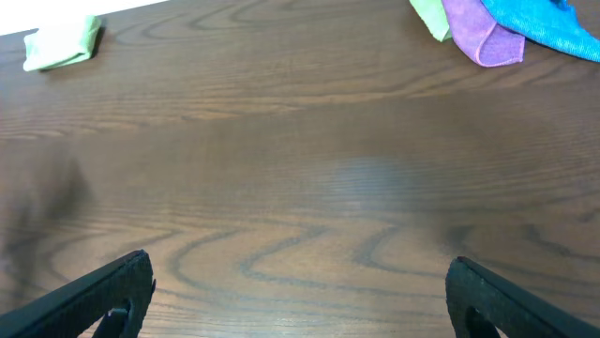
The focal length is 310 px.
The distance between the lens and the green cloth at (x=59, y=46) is 62.8 cm.
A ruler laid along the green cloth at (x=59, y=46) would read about 15.4 cm.
